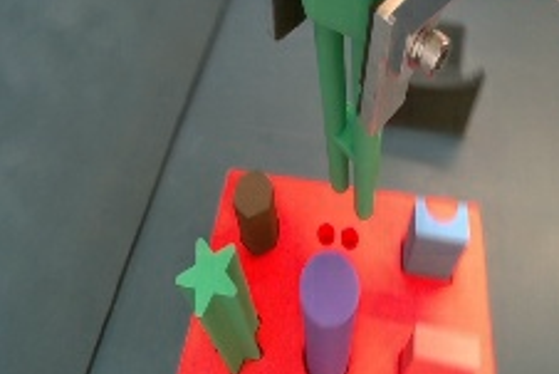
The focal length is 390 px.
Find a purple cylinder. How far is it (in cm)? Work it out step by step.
Location: (330, 286)
Endpoints: (305, 318), (354, 318)
Span in pixels = 354 - 305 = 49 px
Physical span ≈ 2.6 cm
Distance from the camera = focal length * physical span / span in pixels = 390 * 2.6 / 49 = 20.7 cm
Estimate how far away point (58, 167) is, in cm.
34.8
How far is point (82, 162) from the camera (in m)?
0.364
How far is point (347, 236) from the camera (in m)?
0.342
